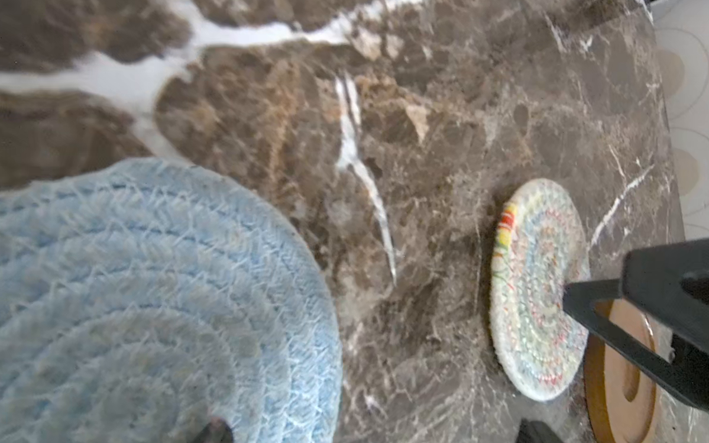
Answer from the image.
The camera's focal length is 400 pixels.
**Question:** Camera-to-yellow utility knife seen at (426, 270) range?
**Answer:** There isn't a yellow utility knife in this view.

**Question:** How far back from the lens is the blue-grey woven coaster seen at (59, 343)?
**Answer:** 8.2 cm

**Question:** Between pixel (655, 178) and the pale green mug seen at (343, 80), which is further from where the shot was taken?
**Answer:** There isn't a pale green mug in this view.

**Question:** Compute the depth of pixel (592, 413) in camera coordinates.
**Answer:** 23.4 cm

